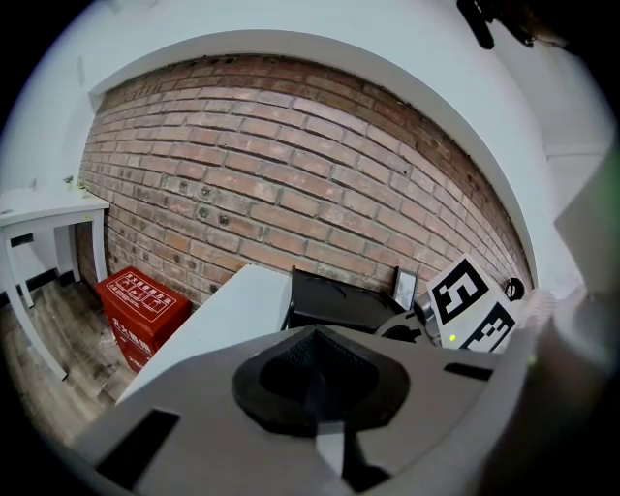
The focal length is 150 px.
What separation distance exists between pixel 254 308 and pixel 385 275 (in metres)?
0.42

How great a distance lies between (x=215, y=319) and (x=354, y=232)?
397 mm

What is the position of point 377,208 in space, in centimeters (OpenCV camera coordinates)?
(20.2, -12.3, 41.5)

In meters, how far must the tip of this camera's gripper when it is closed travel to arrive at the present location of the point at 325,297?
0.13

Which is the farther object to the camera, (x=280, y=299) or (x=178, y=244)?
(x=178, y=244)

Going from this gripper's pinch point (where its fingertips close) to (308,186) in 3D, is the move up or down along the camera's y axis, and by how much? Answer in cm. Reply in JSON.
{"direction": "up", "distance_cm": 22.9}

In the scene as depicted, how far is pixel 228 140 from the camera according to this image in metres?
0.34

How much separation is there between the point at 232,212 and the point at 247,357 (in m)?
0.41

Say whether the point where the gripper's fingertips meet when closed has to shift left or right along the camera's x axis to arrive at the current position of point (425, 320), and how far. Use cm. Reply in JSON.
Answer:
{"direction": "right", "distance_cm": 11.6}

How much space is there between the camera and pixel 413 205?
42.0cm

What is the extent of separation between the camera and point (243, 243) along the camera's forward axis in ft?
1.35

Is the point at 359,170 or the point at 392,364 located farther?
the point at 359,170

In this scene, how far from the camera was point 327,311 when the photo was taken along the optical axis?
200 mm

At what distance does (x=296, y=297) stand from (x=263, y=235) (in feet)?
0.85

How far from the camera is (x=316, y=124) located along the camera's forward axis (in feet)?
1.15

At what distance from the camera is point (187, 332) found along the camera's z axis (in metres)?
0.14

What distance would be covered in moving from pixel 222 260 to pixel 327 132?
502 millimetres

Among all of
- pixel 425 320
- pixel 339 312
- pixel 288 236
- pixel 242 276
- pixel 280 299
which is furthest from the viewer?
pixel 288 236

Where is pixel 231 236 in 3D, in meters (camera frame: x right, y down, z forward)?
(-0.240, -0.036, 0.404)

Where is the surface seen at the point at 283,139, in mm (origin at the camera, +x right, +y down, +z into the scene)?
(-79, -312, 357)

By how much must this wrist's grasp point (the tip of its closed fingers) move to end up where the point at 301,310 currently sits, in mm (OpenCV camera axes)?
(-20, 27, 71)

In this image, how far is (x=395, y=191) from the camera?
407 millimetres

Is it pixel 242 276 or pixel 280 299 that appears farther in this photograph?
pixel 242 276

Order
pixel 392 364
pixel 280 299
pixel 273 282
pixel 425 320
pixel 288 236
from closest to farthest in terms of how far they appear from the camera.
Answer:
pixel 392 364
pixel 425 320
pixel 280 299
pixel 273 282
pixel 288 236

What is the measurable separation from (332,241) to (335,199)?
0.12m

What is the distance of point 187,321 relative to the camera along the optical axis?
6.37 inches

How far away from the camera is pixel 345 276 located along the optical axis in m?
0.45
